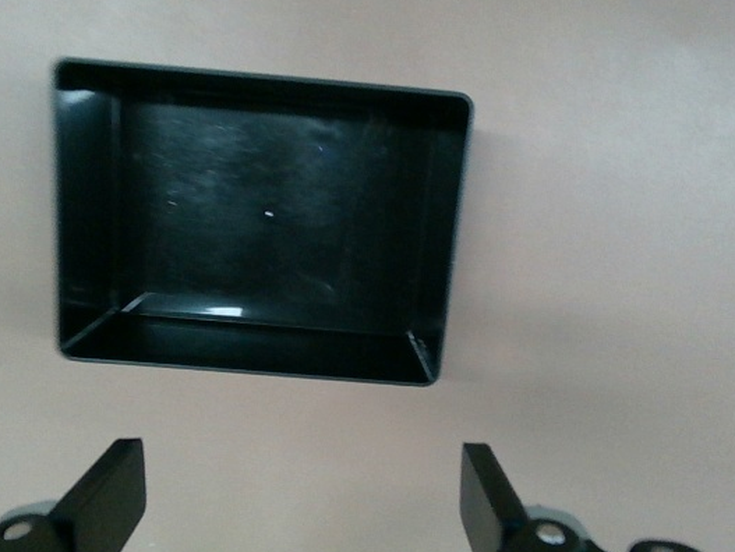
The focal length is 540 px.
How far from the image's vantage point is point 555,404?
1.906 ft

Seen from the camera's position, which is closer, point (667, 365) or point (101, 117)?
point (101, 117)

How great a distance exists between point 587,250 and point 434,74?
230 mm

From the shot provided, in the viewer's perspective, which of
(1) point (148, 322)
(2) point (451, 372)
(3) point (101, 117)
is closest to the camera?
(3) point (101, 117)

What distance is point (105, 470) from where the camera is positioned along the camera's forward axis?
129 mm

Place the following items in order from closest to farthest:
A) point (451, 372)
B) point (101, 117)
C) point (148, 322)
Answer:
point (101, 117)
point (148, 322)
point (451, 372)

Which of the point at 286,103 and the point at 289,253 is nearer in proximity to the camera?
the point at 286,103

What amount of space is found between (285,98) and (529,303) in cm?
31.3

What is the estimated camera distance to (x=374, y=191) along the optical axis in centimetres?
52.3

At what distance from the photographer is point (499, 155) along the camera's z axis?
0.522m

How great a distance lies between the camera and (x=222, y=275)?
1.754 ft

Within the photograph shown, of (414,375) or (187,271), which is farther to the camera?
(187,271)

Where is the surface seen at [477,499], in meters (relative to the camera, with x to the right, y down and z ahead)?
(0.026, 0.053, 0.130)

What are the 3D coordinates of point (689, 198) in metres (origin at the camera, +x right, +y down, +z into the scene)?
(0.317, -0.077, 0.540)

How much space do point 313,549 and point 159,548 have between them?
170 millimetres

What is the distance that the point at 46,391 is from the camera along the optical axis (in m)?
0.550

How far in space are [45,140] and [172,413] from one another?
0.301 meters

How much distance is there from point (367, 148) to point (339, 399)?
0.259m

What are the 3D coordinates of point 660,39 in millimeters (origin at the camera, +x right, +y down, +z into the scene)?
(274, -221, 506)

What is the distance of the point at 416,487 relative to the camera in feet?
1.950

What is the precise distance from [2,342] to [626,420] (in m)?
0.659

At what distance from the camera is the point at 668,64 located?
512 mm

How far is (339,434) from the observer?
22.72 inches
